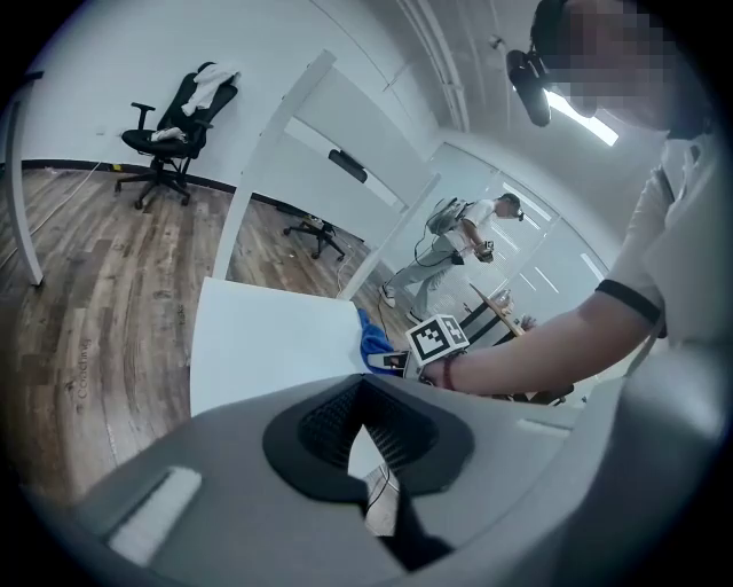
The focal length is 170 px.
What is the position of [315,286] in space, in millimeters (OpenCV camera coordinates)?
(-333, -25, 1258)

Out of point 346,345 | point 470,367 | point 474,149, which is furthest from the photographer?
point 474,149

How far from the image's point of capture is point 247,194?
8.87 inches

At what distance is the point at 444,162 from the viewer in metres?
2.351

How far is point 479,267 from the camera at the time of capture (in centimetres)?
218.4

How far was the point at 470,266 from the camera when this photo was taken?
2.258m

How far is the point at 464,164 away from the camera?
2178 mm

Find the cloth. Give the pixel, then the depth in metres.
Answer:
(372, 342), 0.397 metres

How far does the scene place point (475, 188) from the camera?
6.996ft

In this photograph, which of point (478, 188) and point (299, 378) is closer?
point (299, 378)

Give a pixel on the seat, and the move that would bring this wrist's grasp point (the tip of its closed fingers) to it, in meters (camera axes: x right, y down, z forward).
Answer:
(263,344), offset (-0.173, 0.041, 0.158)

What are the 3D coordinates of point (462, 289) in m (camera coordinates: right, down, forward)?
(1.478, 0.001, 2.315)

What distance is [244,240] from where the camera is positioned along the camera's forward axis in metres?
1.117

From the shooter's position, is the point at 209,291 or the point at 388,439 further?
the point at 209,291

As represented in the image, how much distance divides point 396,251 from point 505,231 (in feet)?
5.601

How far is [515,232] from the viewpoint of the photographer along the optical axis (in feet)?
6.147

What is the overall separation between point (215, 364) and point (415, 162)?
0.513 meters

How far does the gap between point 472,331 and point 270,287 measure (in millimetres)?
2280

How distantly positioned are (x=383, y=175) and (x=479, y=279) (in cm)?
249.6
